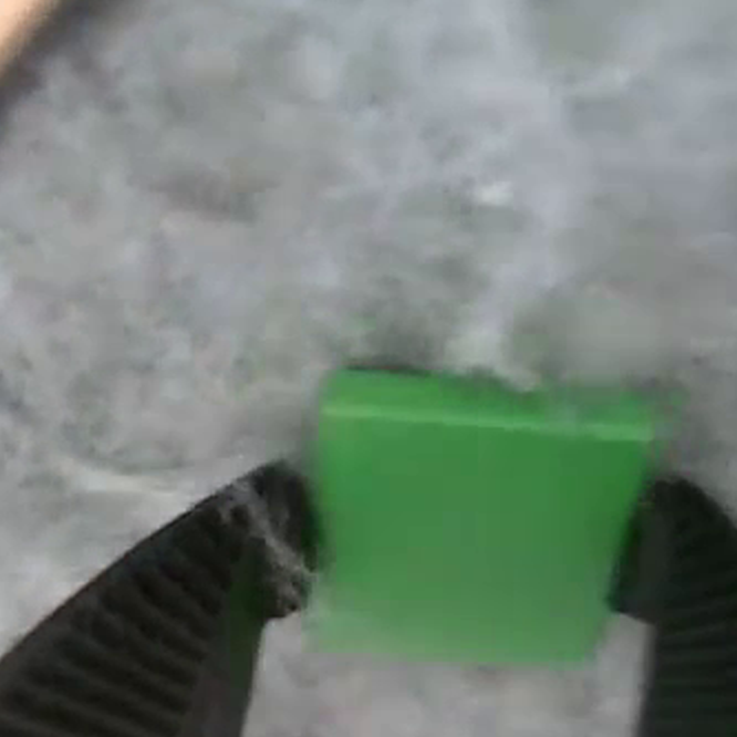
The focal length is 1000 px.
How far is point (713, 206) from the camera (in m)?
0.100
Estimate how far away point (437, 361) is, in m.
0.109
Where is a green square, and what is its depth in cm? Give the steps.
Location: (472, 501)
Edge pixels: (315, 505), (623, 536)
Apparent size = √((623 − 315)² + (536 − 505)²) = 310 px
Real size ≈ 3.5 cm
Depth = focal length × real size / apparent size = 1000 × 3.5 / 310 = 11.3 cm
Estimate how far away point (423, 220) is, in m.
0.101
